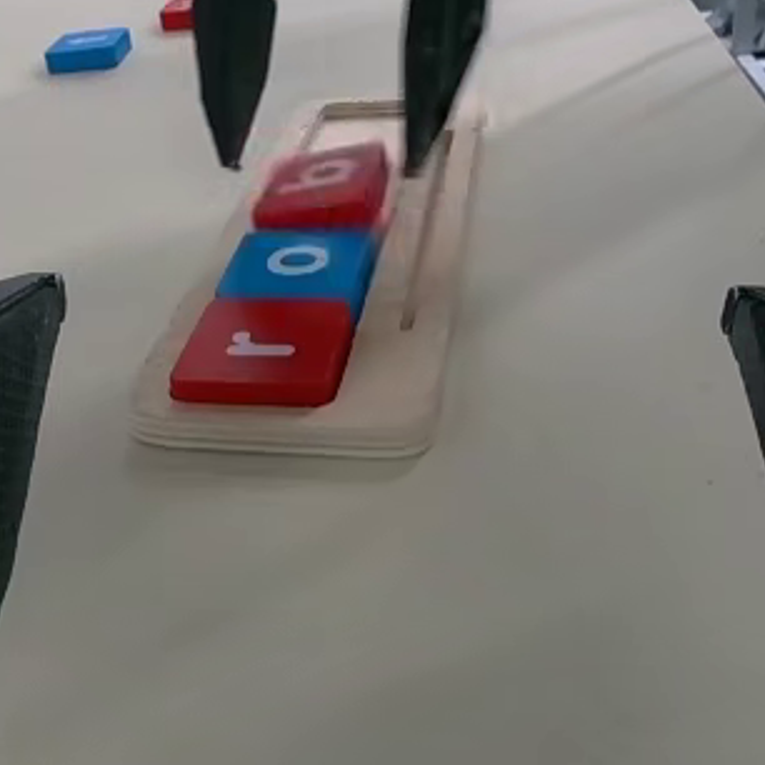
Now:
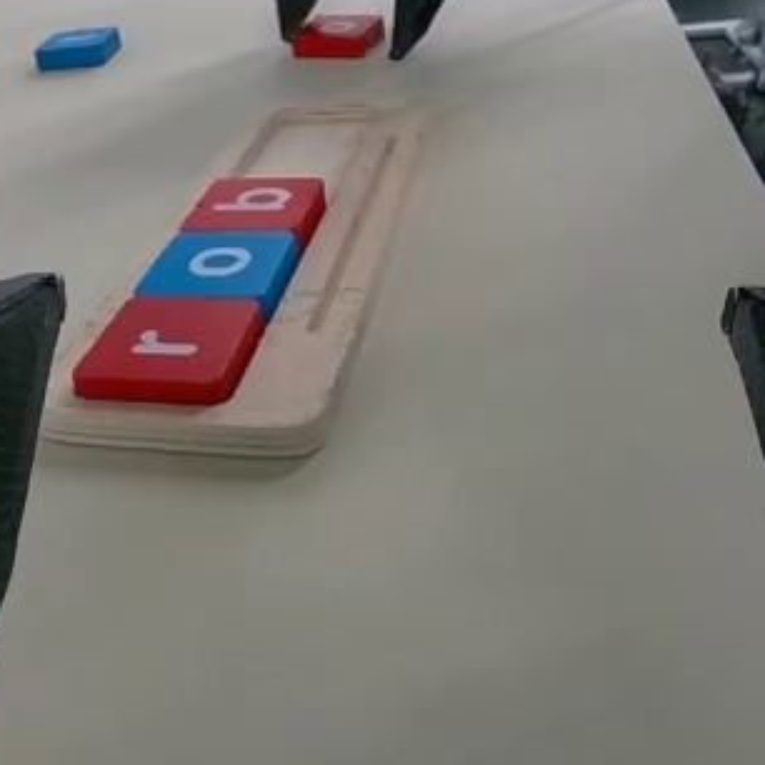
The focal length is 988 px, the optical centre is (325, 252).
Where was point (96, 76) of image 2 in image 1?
[109, 78]
